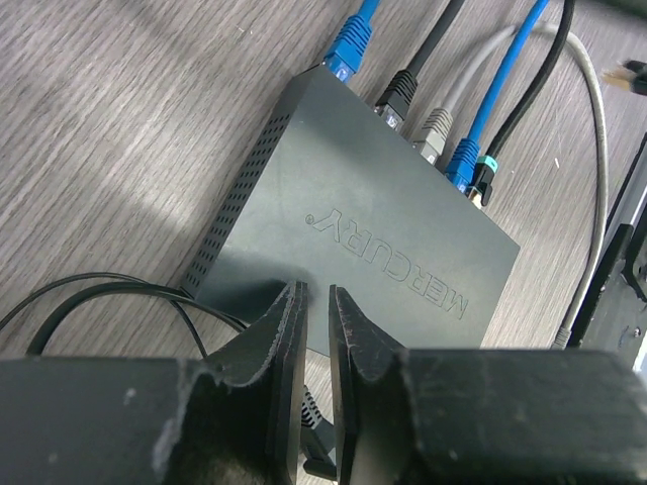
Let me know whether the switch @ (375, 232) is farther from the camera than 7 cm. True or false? True.
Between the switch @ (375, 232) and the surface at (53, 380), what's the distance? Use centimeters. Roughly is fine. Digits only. 15
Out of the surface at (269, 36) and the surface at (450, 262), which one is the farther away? surface at (450, 262)
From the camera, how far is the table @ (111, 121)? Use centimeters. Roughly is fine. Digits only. 14
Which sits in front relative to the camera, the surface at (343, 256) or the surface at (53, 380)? surface at (53, 380)
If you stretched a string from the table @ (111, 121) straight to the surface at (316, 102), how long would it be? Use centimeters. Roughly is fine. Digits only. 7
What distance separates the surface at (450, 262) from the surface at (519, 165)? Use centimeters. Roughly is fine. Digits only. 11
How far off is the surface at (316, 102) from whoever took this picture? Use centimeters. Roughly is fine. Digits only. 15
